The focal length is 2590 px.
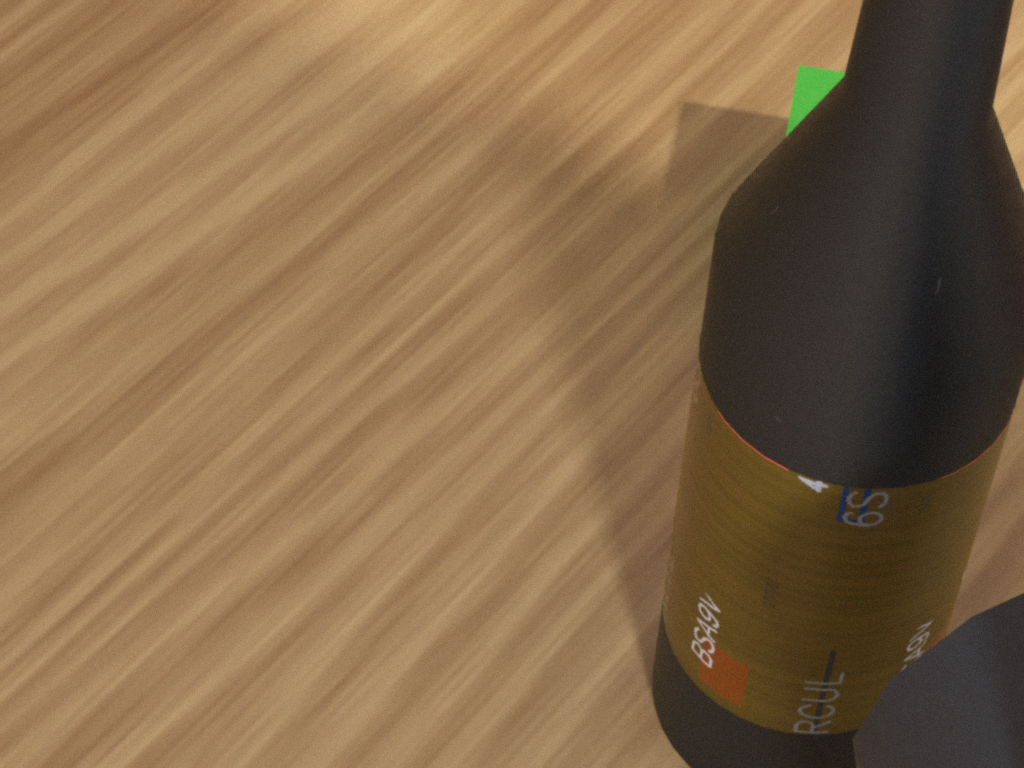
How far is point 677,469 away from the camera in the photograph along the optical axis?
78.0 centimetres

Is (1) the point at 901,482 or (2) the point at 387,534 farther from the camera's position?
(2) the point at 387,534

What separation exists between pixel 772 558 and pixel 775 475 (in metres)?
0.031

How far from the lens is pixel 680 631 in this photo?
68.2 centimetres

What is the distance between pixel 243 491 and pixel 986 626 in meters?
0.308

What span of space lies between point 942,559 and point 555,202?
0.256 meters

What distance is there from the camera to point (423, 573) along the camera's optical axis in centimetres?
75.4

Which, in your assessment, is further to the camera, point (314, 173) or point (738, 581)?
point (314, 173)

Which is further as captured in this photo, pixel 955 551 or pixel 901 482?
pixel 955 551

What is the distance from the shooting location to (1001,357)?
56.9 centimetres

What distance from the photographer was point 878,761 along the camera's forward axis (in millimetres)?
536

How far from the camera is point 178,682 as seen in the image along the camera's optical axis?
2.389ft

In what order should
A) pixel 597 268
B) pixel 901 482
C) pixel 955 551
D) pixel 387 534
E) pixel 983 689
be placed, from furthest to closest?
pixel 597 268
pixel 387 534
pixel 955 551
pixel 901 482
pixel 983 689

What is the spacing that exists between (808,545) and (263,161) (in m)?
0.304

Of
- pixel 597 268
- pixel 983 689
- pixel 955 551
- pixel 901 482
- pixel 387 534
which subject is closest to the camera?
pixel 983 689

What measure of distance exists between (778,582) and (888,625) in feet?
0.108

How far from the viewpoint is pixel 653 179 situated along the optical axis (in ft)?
2.798

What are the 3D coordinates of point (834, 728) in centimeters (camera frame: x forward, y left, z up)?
(67.6, -8.4, -9.0)

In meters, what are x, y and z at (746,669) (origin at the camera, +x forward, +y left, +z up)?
(0.663, -0.060, -0.073)

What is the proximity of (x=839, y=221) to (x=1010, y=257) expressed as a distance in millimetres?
41

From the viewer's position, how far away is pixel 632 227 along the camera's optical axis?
839 millimetres

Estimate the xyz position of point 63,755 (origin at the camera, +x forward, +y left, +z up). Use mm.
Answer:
(713, 123, -102)

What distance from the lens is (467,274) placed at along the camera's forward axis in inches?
32.47
